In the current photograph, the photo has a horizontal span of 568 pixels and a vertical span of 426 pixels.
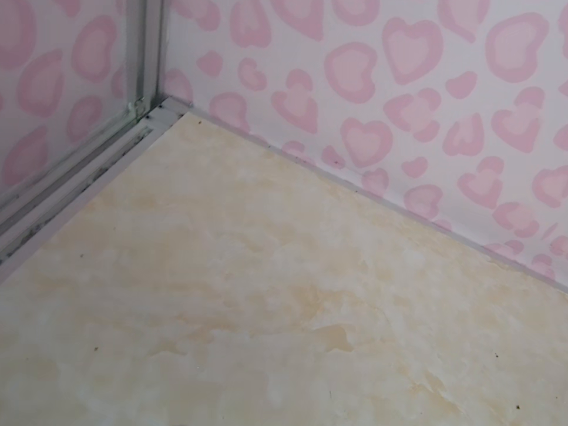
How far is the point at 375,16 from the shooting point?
1.478ft

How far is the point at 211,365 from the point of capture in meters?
0.351

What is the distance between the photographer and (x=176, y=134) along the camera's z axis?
53.2cm

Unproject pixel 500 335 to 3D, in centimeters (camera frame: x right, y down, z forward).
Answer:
(26.8, 14.3, 43.8)

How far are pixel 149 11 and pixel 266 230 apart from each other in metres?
0.275

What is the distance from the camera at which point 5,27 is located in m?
0.397

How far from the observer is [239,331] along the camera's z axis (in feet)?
1.232

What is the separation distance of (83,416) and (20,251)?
158mm

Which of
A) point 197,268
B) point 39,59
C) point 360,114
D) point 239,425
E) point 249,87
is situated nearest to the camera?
point 239,425

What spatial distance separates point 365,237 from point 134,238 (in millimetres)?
252

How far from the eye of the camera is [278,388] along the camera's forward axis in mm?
348

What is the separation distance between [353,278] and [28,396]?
28.5cm

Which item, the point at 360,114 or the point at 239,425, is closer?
the point at 239,425

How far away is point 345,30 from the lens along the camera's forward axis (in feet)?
1.549

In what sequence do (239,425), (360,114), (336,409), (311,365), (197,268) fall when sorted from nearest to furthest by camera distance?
(239,425), (336,409), (311,365), (197,268), (360,114)

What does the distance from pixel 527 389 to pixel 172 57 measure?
591mm

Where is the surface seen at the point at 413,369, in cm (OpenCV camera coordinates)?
(13.3, 15.2, 38.4)

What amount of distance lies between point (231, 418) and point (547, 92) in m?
0.468

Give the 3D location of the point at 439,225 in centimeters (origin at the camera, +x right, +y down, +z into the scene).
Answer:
(24.1, 1.9, 57.7)

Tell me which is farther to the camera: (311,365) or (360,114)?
(360,114)

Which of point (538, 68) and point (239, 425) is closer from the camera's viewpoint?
point (239, 425)

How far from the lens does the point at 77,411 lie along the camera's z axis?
0.313 meters

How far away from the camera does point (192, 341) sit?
0.362m
